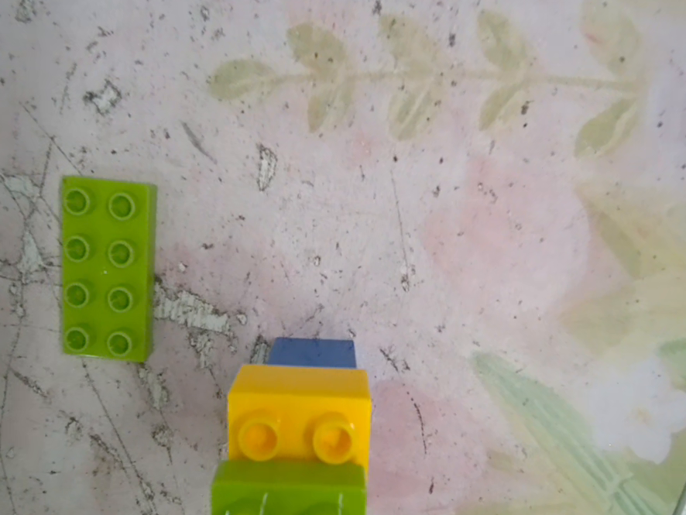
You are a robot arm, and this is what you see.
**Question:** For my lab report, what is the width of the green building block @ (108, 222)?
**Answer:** Roughly 3.3 cm.

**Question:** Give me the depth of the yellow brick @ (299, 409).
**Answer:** Close to 11.3 cm.

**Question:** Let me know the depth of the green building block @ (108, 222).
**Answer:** 19.1 cm, roughly.

